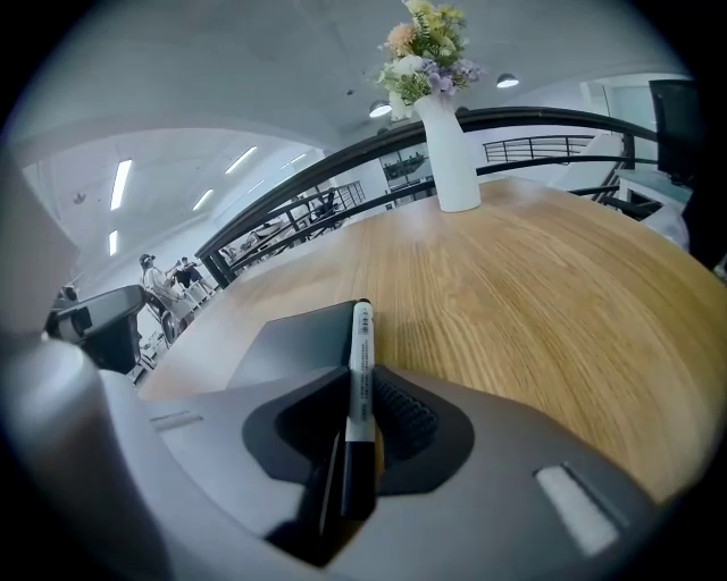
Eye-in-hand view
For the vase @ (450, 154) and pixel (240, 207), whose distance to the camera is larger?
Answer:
Pixel (240, 207).
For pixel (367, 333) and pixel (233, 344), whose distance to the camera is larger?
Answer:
Pixel (233, 344).
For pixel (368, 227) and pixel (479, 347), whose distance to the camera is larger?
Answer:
Pixel (368, 227).
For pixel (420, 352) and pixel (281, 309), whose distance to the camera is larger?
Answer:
Pixel (281, 309).
